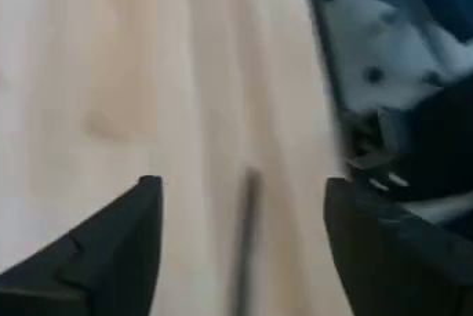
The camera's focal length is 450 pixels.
Is the pen at (242, 260) at a distance of less than 10 centimeters from the tips of the gripper fingers? (yes/no)
Answer: No.
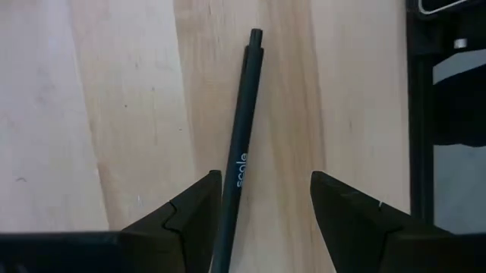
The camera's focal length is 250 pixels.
Is the thin dark pen at (241, 136) at a distance of less than 6.7 centimeters from the tips of the gripper fingers? (yes/no)
Answer: Yes.
